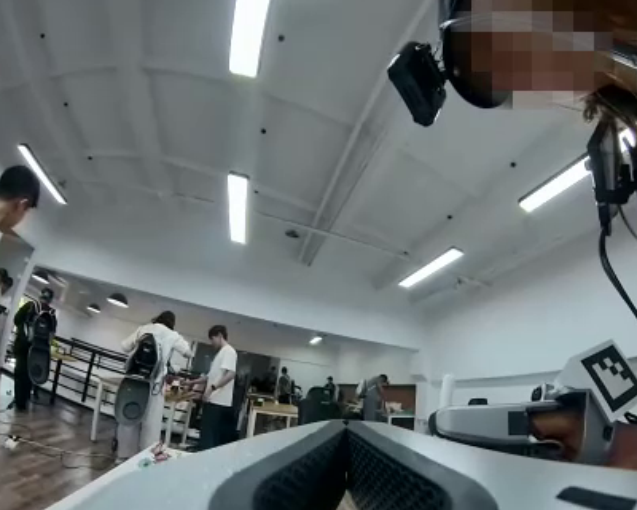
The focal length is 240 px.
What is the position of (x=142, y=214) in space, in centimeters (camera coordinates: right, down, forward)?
(-353.2, -93.6, 441.1)

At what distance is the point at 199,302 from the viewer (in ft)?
13.201

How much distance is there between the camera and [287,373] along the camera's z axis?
17.642 feet

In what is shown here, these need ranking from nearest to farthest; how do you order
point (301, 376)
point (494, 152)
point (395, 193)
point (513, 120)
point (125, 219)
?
point (513, 120)
point (494, 152)
point (395, 193)
point (125, 219)
point (301, 376)

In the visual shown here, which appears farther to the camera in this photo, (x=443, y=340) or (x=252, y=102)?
(x=443, y=340)

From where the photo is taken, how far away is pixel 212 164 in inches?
134.54

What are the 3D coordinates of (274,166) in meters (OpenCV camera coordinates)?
(-0.597, -1.209, 3.274)

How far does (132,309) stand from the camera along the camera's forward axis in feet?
18.012

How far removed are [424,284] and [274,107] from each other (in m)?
4.202

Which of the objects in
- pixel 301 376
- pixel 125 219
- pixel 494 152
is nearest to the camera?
pixel 494 152

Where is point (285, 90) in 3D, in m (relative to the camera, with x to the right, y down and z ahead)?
(-0.357, -1.725, 2.354)

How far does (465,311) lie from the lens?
399.9 centimetres

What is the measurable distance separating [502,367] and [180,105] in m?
5.809

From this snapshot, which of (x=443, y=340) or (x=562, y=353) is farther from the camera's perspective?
(x=443, y=340)

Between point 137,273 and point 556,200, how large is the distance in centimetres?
656.3

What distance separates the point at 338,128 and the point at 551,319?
3.773 metres

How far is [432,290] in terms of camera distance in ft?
14.998

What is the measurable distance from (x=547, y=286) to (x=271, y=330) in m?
5.826

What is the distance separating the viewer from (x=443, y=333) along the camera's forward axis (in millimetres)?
4360

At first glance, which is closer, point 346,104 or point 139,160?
point 346,104

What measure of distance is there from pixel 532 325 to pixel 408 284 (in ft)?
6.794

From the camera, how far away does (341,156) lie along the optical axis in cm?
269.2

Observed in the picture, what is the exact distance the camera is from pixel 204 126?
289.7 centimetres
